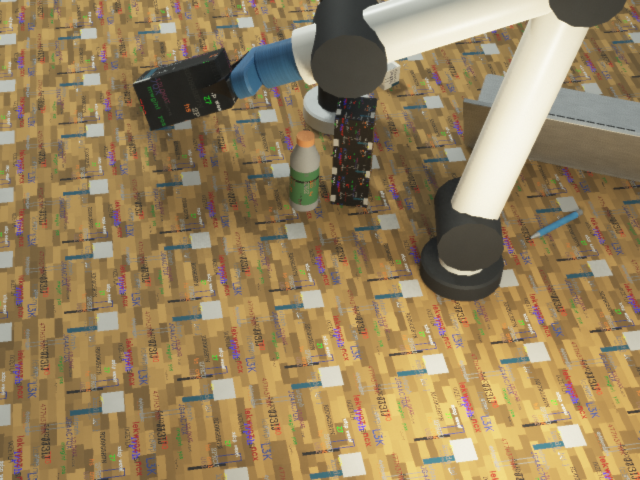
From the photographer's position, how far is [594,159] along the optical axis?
2.065 meters

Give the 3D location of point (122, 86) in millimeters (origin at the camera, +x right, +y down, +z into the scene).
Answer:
(-385, -299, 2272)

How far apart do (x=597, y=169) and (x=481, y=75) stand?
0.353m

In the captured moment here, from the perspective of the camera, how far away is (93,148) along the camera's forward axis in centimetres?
213.1

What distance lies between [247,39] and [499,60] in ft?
1.703

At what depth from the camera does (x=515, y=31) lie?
2.460m

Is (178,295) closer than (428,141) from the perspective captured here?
Yes

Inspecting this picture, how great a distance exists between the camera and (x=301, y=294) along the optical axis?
1879mm

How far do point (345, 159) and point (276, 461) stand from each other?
0.564 meters

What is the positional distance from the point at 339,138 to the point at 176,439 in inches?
22.89

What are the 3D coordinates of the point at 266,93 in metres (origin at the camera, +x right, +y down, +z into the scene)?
(-0.104, -0.286, 2.271)

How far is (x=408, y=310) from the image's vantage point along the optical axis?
1861 mm

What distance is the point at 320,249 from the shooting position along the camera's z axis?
195.7 cm

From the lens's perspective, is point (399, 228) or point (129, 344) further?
point (399, 228)

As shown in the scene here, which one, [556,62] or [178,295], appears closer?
[556,62]

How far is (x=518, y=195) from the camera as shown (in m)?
2.074

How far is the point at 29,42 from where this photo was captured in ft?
7.778

